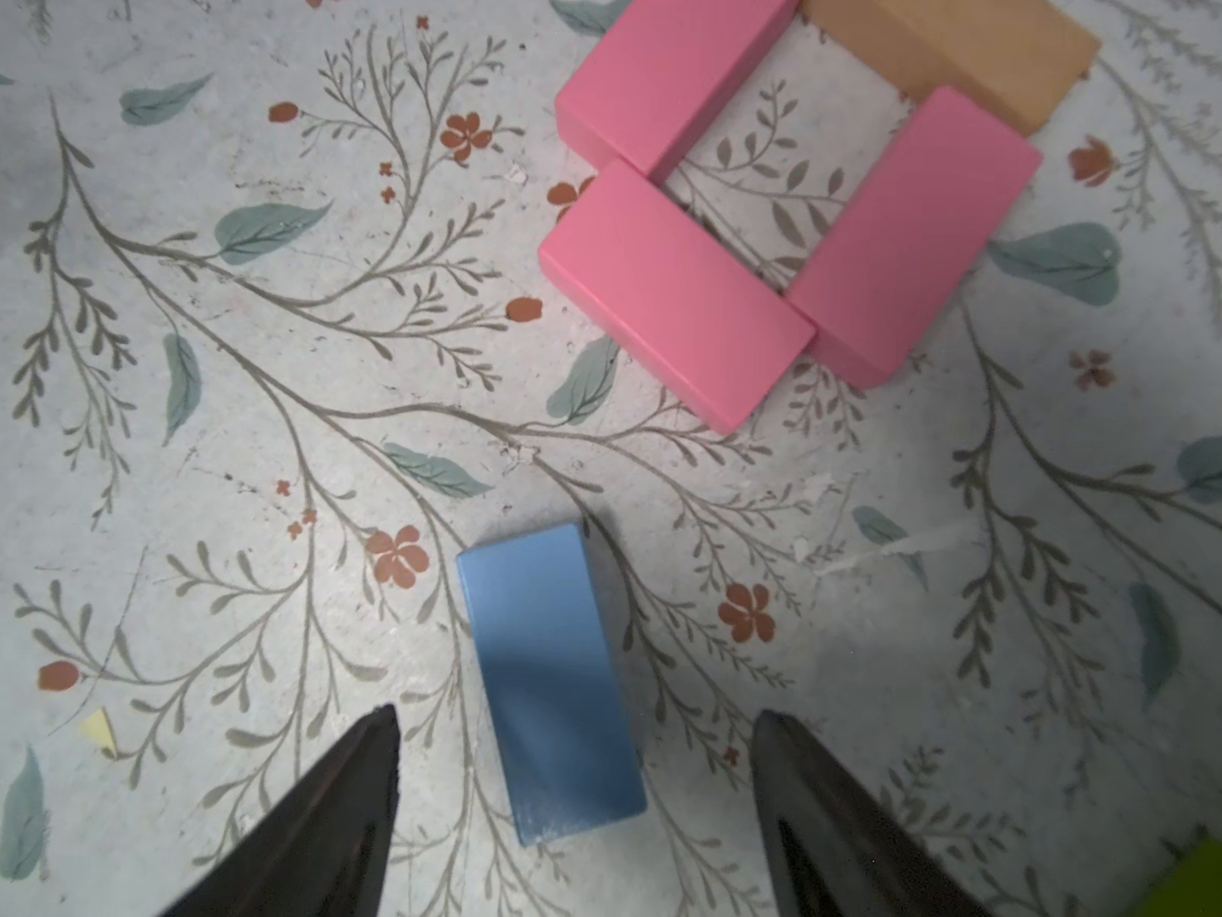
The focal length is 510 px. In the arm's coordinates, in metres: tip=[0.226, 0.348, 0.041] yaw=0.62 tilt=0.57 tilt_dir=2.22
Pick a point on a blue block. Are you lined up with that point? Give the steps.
Blue block: at (553, 682)
Where the gripper would land: (586, 711)
Error right in the picture: about -0.007 m
Error up in the picture: about 0.005 m
Picture right, in the arm's axes = (cos(yaw), sin(yaw)) = (cos(0.62), sin(0.62)) = (0.814, 0.581)
Picture up, in the arm's axes = (-sin(yaw), cos(yaw)) = (-0.581, 0.814)
Move = error right * picture right + error up * picture up = -0.007 * (0.814, 0.581) + 0.005 * (-0.581, 0.814) = (-0.009, 0.000) m
Goal = tip + move = (0.226, 0.348) + (-0.009, 0.000) = (0.217, 0.348) m
Length of the move = sqrt((-0.009)^2 + 0.000^2) = 0.009 m
Lined up (within 0.02 m)? 0.009 < 0.02, so yes
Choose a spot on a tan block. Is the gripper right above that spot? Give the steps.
Tan block: at (958, 48)
Where the gripper would land: (586, 711)
Error right in the picture: about 0.085 m
Error up in the picture: about 0.140 m
Picture right, in the arm's axes = (cos(yaw), sin(yaw)) = (cos(0.62), sin(0.62)) = (0.814, 0.581)
Picture up, in the arm's axes = (-sin(yaw), cos(yaw)) = (-0.581, 0.814)
Move = error right * picture right + error up * picture up = 0.085 * (0.814, 0.581) + 0.140 * (-0.581, 0.814) = (-0.012, 0.163) m
Goal = tip + move = (0.226, 0.348) + (-0.012, 0.163) = (0.214, 0.511) m
Length of the move = sqrt((-0.012)^2 + 0.163^2) = 0.163 m
Lined up (within 0.02 m)? 0.163 >= 0.02, so no
